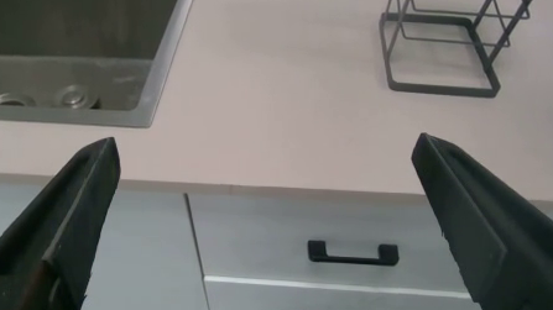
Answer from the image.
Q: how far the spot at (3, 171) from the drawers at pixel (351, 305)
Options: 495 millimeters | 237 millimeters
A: 495 millimeters
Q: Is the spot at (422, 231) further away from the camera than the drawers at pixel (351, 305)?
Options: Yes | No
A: No
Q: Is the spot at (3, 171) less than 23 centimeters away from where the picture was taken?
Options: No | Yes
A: No
